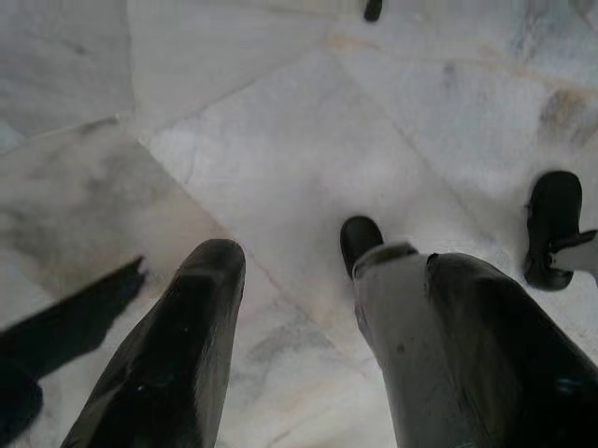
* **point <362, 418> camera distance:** 67.5 centimetres.
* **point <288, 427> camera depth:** 67.9 centimetres.
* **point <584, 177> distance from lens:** 61.5 centimetres.
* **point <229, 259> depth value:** 8.8 centimetres.
